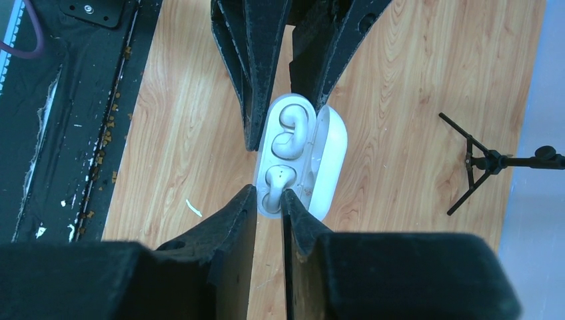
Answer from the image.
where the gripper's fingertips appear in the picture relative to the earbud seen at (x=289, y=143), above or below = below
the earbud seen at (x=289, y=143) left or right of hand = right
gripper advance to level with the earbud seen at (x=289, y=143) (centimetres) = 1.4
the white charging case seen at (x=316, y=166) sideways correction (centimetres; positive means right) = 2.3
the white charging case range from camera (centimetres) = 13.2
